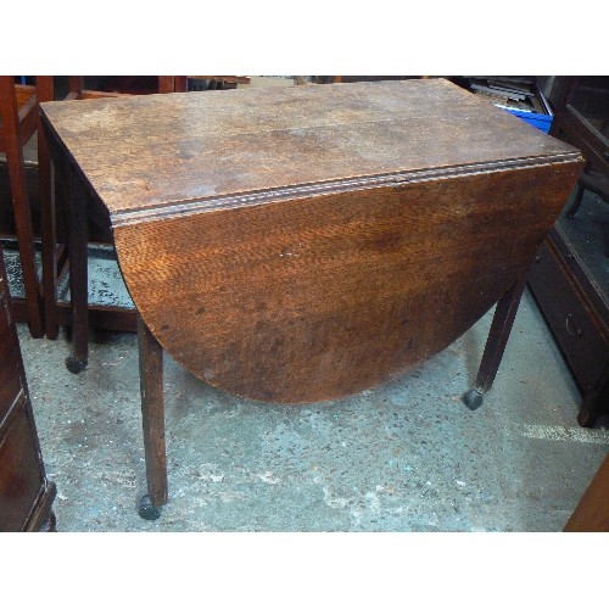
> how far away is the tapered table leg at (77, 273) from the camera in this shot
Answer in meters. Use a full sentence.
The distance from the camera to the tapered table leg at (77, 273) is 2.81 meters.
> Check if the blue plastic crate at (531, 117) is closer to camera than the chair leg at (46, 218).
Nope.
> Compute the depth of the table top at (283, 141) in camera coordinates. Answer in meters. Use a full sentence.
The camera sees the table top at (283, 141) at a depth of 2.53 meters.
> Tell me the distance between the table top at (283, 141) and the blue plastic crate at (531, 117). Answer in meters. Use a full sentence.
Between the table top at (283, 141) and the blue plastic crate at (531, 117), the distance is 1.39 meters.
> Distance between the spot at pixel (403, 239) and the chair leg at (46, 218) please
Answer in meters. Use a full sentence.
The Euclidean distance from the spot at pixel (403, 239) to the chair leg at (46, 218) measures 0.99 meters.
